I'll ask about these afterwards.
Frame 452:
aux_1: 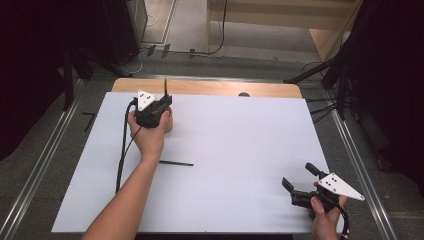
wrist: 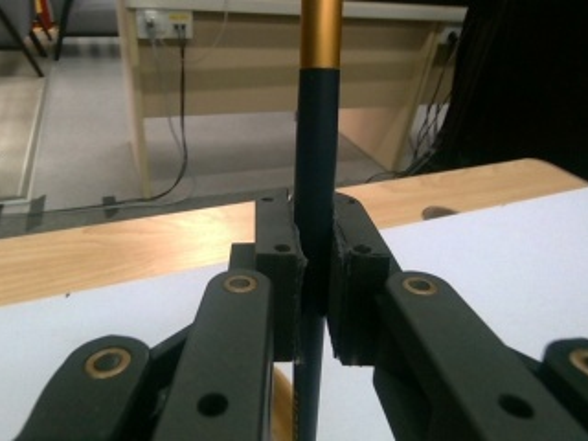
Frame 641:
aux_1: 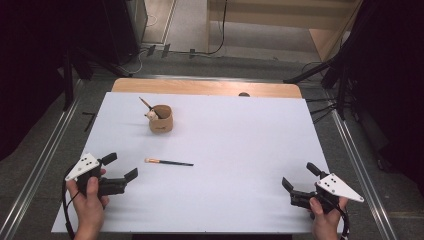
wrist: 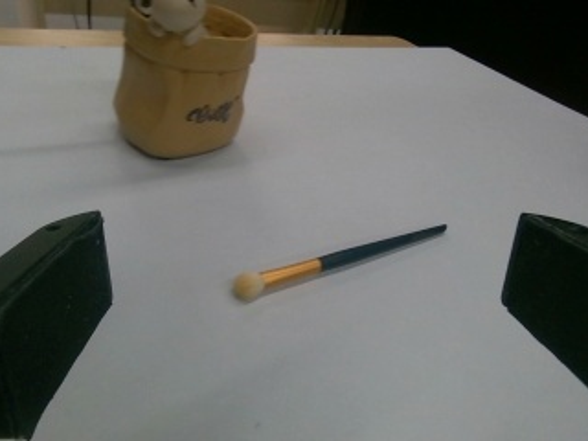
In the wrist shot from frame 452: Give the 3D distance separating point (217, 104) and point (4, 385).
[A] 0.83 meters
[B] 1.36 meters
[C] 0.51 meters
[B]
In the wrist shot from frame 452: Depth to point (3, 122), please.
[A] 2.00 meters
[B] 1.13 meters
[A]
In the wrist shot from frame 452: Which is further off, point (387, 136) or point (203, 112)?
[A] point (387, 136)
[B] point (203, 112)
[A]
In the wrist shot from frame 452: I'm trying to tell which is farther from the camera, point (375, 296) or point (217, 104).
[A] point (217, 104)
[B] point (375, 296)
[A]
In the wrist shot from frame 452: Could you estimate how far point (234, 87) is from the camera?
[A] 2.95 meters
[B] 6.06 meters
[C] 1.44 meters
[C]
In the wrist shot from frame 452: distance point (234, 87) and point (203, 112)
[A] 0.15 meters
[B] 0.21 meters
[A]
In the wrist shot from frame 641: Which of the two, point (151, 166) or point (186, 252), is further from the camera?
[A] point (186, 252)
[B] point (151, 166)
[B]
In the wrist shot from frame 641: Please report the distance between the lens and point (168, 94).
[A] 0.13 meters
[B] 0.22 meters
[B]
